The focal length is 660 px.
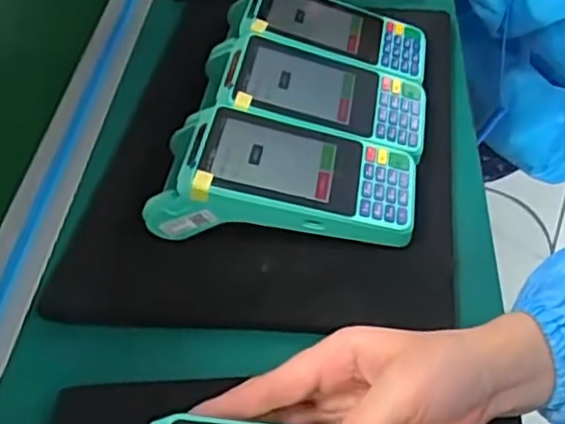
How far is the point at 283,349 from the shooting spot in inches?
16.09

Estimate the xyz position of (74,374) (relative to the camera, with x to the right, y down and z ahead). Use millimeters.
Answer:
(-112, 90, 411)

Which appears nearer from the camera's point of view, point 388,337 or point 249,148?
point 388,337

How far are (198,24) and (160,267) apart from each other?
0.274 metres

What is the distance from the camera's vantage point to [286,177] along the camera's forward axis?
434mm

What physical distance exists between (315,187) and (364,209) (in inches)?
1.38

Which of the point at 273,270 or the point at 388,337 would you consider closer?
the point at 388,337

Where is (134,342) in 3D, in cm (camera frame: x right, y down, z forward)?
(-8.3, 7.7, 42.5)

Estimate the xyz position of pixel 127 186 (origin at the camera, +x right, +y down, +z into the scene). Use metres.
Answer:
(-0.107, -0.020, 0.512)

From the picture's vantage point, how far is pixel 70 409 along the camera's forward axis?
15.87 inches

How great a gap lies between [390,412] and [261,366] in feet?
0.366

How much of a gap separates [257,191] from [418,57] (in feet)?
0.660

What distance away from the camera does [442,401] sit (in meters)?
0.311

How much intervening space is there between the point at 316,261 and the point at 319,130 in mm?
94

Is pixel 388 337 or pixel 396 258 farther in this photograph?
pixel 396 258

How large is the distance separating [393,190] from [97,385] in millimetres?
208

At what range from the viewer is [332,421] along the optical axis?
0.348 meters

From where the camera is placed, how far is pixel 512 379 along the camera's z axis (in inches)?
12.90

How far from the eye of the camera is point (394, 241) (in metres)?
0.430

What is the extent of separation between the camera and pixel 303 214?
42.2 cm

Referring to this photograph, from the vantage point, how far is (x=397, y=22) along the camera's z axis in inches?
21.86
